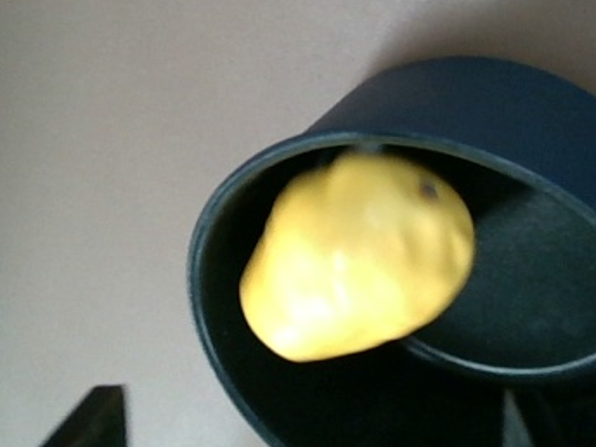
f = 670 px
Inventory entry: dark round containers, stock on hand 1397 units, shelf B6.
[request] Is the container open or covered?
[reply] Open
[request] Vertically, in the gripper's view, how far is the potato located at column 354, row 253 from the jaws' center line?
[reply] 1.0 in up
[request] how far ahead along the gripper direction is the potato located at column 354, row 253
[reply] 2.0 in
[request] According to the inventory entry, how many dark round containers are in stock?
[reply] There are 1397 units in stock.
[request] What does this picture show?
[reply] A lumpy yellow object sits in the mouth of a dark, round container on a plain pale surface.
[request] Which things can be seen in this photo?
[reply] A lumpy yellow object, a dark round container, a pale surface and a dark shape at the lower left corner.
